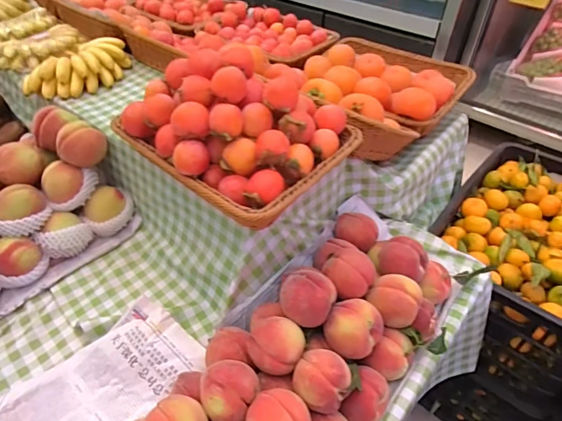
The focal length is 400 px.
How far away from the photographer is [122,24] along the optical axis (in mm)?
807

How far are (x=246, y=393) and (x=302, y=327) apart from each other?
10.6 cm

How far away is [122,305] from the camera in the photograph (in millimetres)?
629

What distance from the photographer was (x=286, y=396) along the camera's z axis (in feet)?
1.418

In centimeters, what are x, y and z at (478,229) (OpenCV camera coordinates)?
(38.4, 3.6, 79.6)

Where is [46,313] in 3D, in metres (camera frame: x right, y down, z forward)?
(-0.359, 0.157, 0.597)

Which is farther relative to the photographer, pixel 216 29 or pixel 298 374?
pixel 216 29

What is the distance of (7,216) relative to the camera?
23.80 inches

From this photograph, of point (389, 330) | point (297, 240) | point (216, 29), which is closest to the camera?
point (389, 330)

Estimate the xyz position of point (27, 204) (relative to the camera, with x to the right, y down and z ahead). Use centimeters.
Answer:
(-40.3, -0.9, 61.8)

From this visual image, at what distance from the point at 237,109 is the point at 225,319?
28.1cm

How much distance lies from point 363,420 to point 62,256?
52.3cm

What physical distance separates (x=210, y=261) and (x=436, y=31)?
47.69 inches

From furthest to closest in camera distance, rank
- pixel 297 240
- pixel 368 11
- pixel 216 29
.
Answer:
pixel 368 11
pixel 216 29
pixel 297 240

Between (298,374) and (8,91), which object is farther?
(8,91)

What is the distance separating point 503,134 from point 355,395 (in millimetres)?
1460

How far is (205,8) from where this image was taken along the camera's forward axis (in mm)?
1061

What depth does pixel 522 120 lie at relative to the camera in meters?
1.556

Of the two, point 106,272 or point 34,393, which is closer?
point 34,393

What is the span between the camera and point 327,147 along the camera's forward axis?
1.752 ft

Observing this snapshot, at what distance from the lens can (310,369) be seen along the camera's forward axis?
0.453 metres

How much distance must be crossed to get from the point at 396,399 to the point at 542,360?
35.8cm

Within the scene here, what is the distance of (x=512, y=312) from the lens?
695 mm
